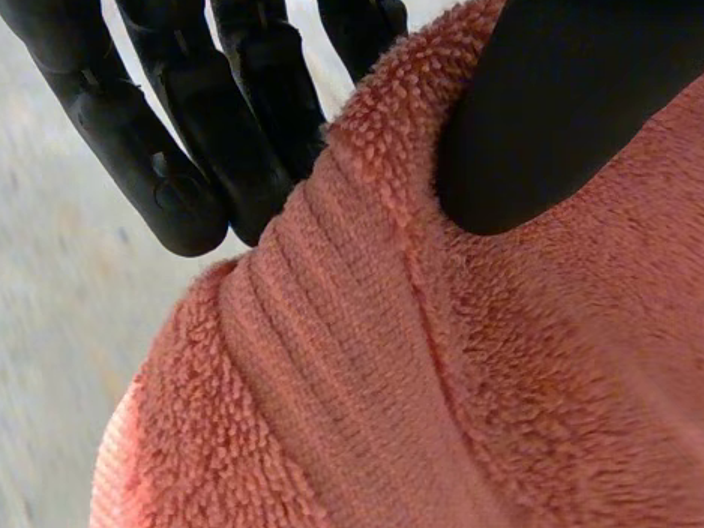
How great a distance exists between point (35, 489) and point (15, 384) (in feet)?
0.328

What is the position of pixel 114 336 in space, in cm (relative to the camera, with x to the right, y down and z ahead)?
(-22.6, 6.9, 55.3)

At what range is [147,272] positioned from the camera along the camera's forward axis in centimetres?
57.7

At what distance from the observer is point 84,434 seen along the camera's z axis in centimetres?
51.6

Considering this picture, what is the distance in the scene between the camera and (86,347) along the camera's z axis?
550 millimetres

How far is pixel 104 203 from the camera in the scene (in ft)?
2.002

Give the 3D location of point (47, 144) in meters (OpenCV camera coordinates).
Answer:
(-0.340, -0.133, 0.641)

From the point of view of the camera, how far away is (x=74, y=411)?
525 millimetres

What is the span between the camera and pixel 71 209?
0.610m

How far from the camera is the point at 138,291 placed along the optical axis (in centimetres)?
57.0

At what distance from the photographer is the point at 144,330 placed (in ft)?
1.817

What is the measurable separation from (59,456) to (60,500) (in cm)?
3.7
